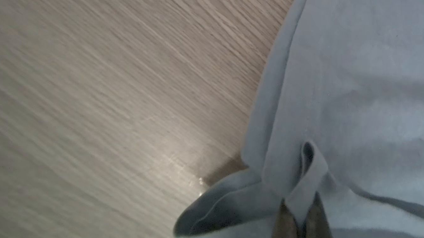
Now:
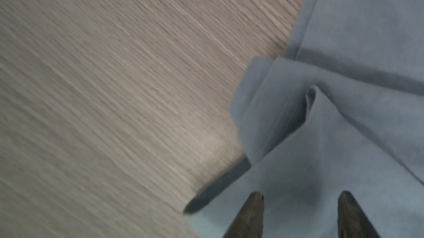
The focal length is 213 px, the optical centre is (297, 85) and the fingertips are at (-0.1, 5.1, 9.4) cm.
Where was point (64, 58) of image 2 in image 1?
out of view
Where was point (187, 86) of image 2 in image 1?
[140, 91]
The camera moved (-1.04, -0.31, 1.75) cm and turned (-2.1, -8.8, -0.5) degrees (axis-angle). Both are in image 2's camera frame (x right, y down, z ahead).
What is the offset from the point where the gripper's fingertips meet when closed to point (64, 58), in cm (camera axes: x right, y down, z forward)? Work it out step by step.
Match in image 1: out of view, so can't triangulate
Depth by eye ≈ 13.1 cm
Right of the camera ≈ -14.4 cm
Down from the camera ≈ -1.5 cm
From the fingertips = (right, down, depth) − fingertips = (-14.4, -1.5, 13.1) − (-0.1, 5.1, 9.4) = (-14.3, -6.6, 3.7) cm
Between the fingers? no
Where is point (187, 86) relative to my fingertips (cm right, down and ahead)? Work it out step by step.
Match in image 1: (140, 91)
Lens distortion: small
Without the rotation = (140, 91) rotated by (2.1, 8.8, 0.5) degrees = (186, 82)
Parallax in y = 82 − 86 = -4 px, too small to triangulate
Depth by eye ≈ 13.5 cm
Right of the camera = (x − centre x) × depth ÷ focal length = (187 − 297) × 13.5 ÷ 213 = -7.0 cm
Down from the camera = (y − centre y) × depth ÷ focal length = (86 − 85) × 13.5 ÷ 213 = 0.1 cm
From the fingertips = (right, down, depth) − fingertips = (-7.0, 0.1, 13.5) − (-0.1, 5.1, 9.4) = (-6.9, -5.0, 4.1) cm
Between the fingers? no
